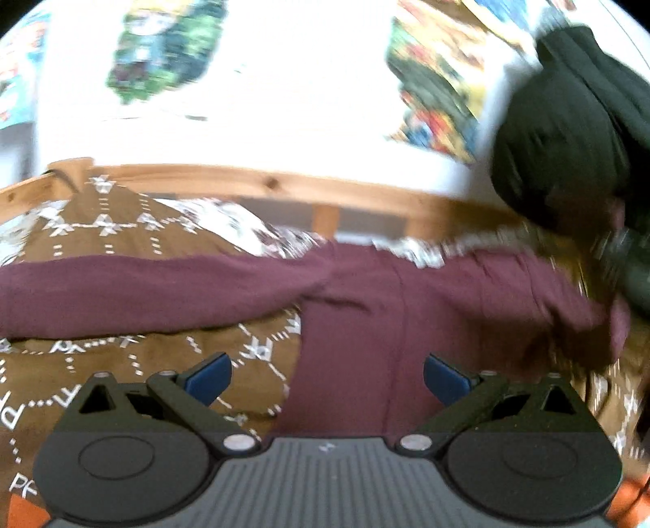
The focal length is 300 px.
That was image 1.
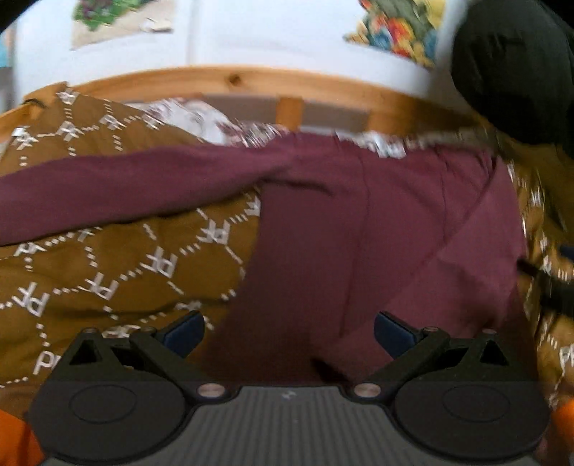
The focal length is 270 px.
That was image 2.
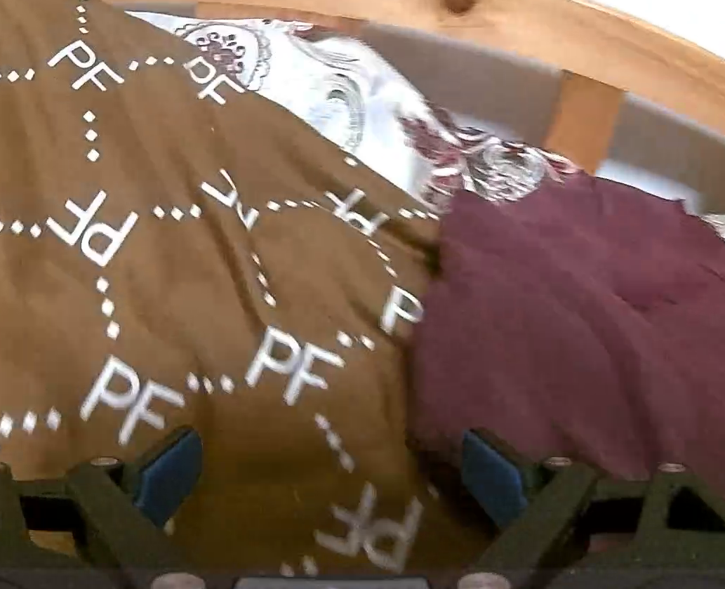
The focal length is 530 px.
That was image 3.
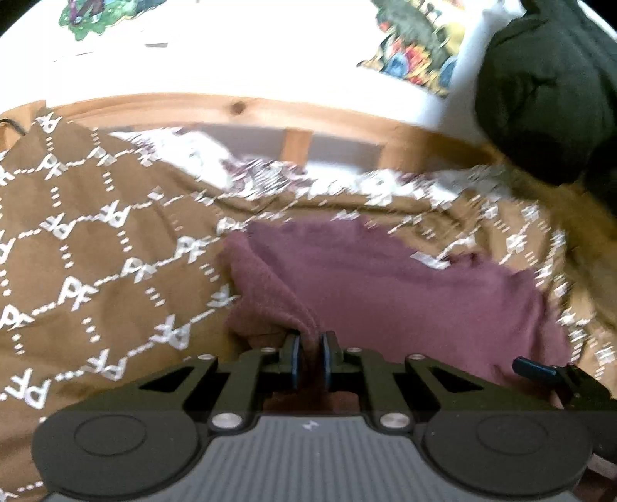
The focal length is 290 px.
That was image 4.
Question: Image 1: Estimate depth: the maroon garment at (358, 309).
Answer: I'd estimate 41.9 centimeters.

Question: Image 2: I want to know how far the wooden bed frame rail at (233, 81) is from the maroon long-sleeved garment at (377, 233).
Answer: 39.1 centimeters

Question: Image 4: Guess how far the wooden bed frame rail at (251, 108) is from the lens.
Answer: 39.8 centimeters or so.

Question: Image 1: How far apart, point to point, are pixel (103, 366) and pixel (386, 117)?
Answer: My estimate is 66.0 centimeters.

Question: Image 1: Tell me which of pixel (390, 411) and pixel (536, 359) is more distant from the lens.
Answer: Farther: pixel (536, 359)

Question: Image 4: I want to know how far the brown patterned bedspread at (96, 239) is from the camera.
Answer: Around 22.0 centimeters.

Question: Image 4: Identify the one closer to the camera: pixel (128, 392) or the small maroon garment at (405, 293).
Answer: I'd say pixel (128, 392).

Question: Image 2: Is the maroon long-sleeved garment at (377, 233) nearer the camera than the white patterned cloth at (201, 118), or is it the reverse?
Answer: Closer: the maroon long-sleeved garment

